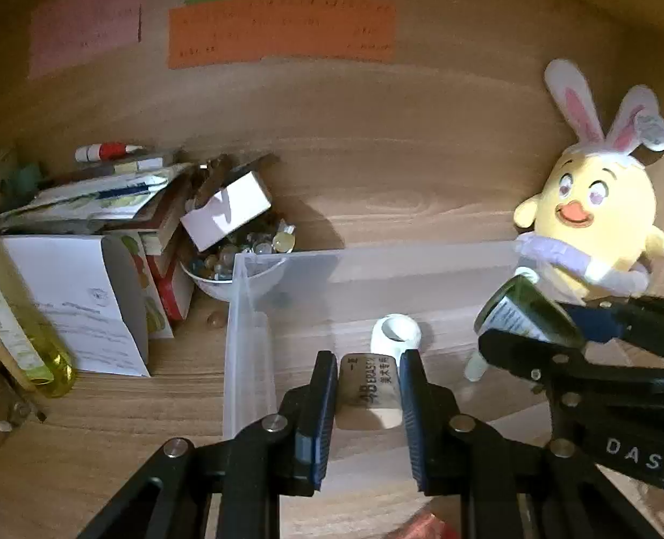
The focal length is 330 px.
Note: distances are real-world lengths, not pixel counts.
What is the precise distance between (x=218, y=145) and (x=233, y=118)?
30 millimetres

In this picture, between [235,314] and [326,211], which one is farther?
[326,211]

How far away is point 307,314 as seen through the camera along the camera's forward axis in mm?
280

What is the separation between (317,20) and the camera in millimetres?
232

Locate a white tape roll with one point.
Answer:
[395, 335]

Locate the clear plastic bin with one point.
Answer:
(247, 360)

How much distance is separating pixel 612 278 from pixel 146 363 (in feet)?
1.403

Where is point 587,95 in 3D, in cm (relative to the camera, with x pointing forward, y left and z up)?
(24.8, -27.6, 20.0)

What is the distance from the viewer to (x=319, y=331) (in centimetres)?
28.0

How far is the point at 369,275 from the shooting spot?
0.263 metres

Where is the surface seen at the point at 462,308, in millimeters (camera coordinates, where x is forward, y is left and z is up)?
(305, -127, -38)

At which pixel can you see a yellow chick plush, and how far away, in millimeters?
[593, 221], 251 millimeters

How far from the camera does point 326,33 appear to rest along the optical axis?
24.1 cm

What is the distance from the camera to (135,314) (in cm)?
22.4

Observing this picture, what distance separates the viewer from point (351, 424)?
4.15 inches

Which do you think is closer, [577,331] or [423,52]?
[577,331]

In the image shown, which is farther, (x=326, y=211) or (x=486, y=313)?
(x=326, y=211)

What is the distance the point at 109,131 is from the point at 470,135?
0.377 metres

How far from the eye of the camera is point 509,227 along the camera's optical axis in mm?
395

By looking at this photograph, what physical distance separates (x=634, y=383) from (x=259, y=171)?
0.327m
